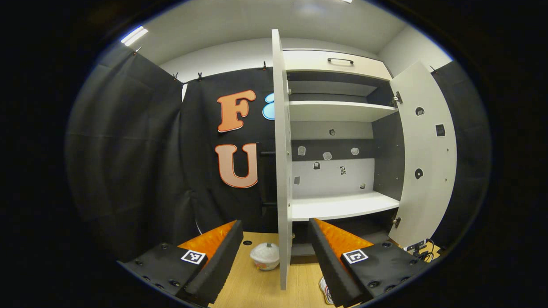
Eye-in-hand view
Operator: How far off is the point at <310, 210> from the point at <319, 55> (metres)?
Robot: 0.717 m
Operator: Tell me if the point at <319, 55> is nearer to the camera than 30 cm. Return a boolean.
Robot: false
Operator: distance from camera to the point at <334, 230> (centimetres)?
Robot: 10.4 cm
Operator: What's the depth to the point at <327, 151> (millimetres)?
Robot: 655 mm
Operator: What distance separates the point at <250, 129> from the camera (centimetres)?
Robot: 91.1 cm
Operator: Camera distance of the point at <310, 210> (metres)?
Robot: 0.455 m
